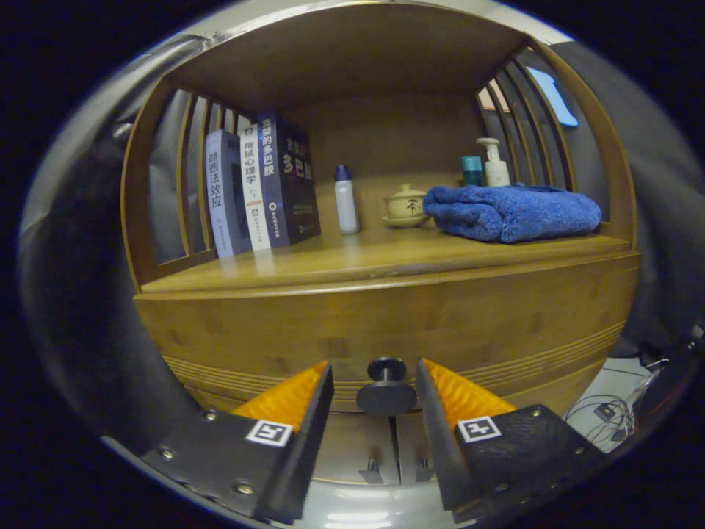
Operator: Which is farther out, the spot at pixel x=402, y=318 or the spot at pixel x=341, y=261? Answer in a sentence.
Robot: Checking the spot at pixel x=402, y=318 against the spot at pixel x=341, y=261, the farther from the camera turns out to be the spot at pixel x=341, y=261.
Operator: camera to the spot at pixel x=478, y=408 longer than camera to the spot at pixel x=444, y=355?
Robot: nope
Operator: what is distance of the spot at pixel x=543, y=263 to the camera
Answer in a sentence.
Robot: The camera sees the spot at pixel x=543, y=263 at a depth of 0.133 m.
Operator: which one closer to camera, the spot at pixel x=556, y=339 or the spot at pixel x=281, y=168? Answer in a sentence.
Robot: In the depth comparison of the spot at pixel x=556, y=339 and the spot at pixel x=281, y=168, the closer one is the spot at pixel x=556, y=339.
